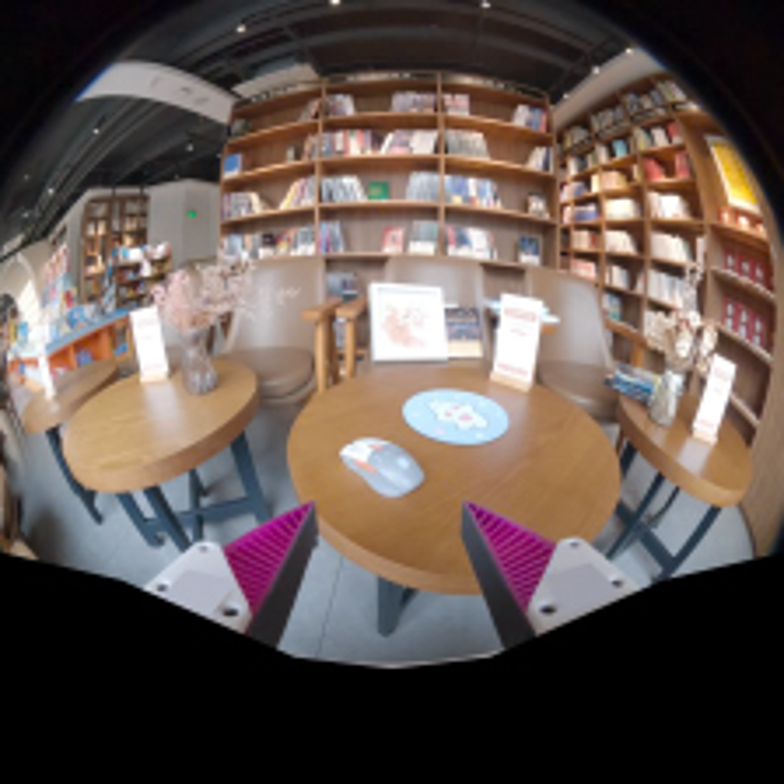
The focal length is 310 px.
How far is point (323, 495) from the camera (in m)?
0.38
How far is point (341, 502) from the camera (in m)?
0.36
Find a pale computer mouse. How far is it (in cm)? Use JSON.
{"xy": [383, 463], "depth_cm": 39.2}
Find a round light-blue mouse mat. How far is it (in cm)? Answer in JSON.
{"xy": [456, 414], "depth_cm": 57.0}
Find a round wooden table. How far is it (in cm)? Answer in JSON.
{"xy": [526, 498], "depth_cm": 36.8}
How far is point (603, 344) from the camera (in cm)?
120.0
